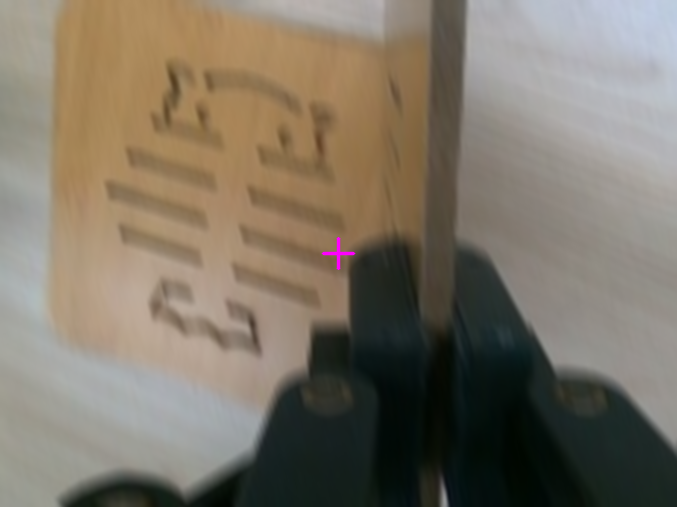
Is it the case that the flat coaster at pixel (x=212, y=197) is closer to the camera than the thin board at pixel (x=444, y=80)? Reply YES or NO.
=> NO.
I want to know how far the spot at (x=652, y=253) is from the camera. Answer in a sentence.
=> The spot at (x=652, y=253) sits about 0.208 m away.
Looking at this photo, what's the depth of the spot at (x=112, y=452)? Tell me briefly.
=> 0.284 m or so.
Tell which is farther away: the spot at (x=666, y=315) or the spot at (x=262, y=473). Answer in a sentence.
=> The more distant is the spot at (x=666, y=315).
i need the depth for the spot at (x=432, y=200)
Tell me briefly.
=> Approximately 0.081 m.
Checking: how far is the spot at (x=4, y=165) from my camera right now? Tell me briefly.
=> About 0.260 m from the camera.
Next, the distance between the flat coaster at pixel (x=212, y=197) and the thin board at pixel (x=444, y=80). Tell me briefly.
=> Somewhere around 0.166 m.
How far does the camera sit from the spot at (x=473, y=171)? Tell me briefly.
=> 0.215 m from the camera.
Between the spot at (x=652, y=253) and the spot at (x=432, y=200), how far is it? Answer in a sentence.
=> They're about 0.157 m apart.
